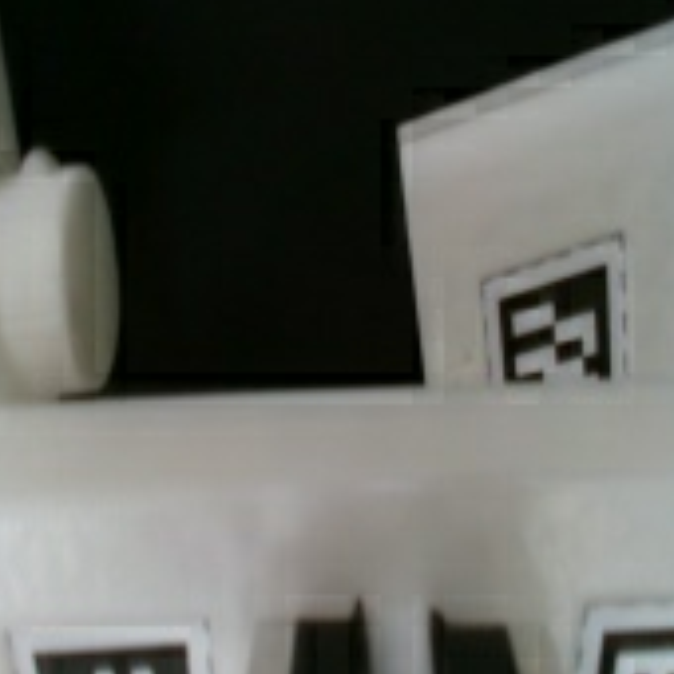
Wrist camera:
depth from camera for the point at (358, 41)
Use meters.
about 0.117 meters
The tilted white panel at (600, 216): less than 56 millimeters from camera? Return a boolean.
false
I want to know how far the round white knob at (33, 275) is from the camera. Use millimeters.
about 91 millimeters
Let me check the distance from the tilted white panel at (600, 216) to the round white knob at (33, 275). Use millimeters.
about 92 millimeters
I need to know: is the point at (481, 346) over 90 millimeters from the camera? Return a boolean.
true
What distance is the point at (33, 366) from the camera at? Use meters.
about 0.094 meters
